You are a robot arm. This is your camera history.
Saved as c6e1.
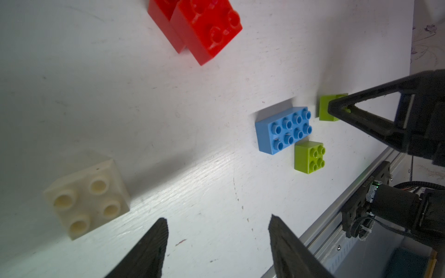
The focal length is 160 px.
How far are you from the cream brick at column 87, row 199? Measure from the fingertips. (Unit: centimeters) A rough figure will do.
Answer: It measures 8 centimeters.
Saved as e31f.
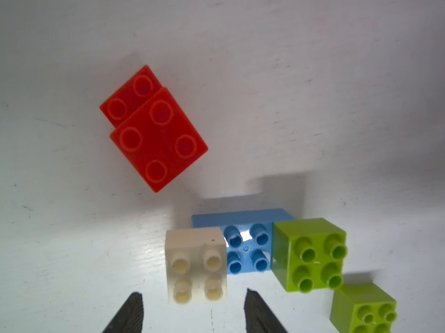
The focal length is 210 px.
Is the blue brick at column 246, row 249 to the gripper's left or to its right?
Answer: Right, I think.
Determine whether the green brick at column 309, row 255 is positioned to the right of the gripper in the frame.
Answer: yes
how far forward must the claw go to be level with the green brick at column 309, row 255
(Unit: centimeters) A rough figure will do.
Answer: It's 2 centimeters.
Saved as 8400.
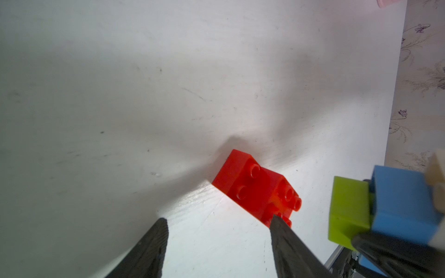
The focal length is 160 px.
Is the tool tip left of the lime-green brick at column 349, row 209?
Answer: yes
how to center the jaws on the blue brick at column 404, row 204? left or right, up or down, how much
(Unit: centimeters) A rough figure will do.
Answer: I'd say 11 centimeters to the right and 1 centimeter up.
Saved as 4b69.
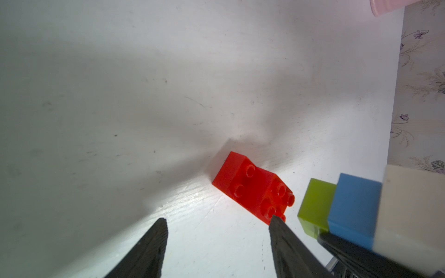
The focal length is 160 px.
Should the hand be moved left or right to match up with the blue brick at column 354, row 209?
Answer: My answer: right.
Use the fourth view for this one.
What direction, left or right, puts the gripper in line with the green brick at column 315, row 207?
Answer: From what I can see, right.
